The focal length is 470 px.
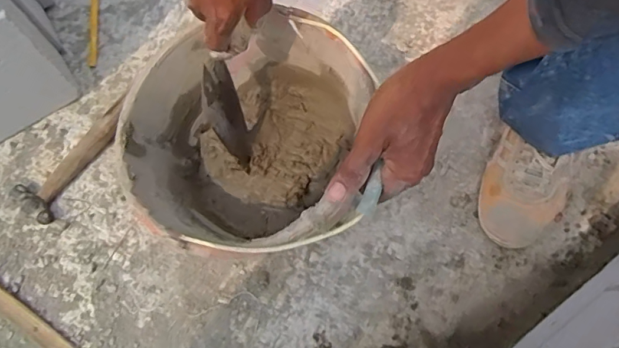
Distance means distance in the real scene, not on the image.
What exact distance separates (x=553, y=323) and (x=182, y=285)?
1.476ft

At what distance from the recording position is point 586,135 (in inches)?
19.15

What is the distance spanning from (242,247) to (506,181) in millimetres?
368

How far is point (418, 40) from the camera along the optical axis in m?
0.748

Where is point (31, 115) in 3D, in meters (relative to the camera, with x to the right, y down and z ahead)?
(-0.422, -0.089, 0.696)

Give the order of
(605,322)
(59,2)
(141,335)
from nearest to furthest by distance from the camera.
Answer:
(605,322) → (141,335) → (59,2)

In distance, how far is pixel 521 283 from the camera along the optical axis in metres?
0.615

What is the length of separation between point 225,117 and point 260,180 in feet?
0.331

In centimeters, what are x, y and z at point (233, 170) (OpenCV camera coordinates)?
(-9.9, -0.5, 60.6)

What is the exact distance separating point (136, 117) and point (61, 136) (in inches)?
9.87

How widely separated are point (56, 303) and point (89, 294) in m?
0.046

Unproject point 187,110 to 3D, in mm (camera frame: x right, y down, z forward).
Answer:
(-155, -81, 588)

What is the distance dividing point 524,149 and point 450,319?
23.8cm

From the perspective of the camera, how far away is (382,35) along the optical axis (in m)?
0.749

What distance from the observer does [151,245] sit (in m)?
0.647

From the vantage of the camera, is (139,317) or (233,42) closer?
(233,42)

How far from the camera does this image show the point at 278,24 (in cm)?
51.0

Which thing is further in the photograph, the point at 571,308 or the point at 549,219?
the point at 549,219

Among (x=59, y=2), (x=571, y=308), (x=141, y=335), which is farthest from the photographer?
(x=59, y=2)

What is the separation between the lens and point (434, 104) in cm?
37.5

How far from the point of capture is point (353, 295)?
61.4cm

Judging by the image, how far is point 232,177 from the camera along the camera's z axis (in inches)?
23.73
